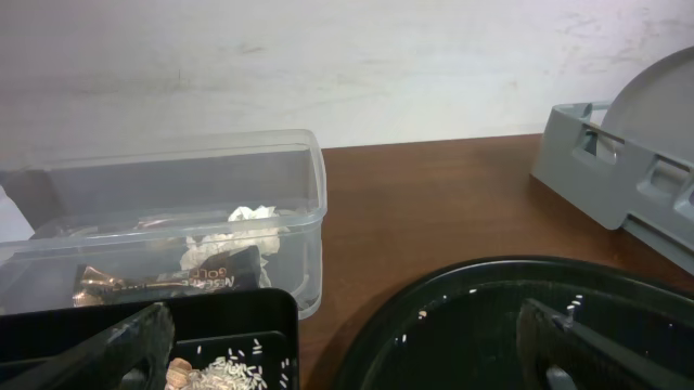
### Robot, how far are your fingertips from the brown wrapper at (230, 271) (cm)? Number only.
21.1

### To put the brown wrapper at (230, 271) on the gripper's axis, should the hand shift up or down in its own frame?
down

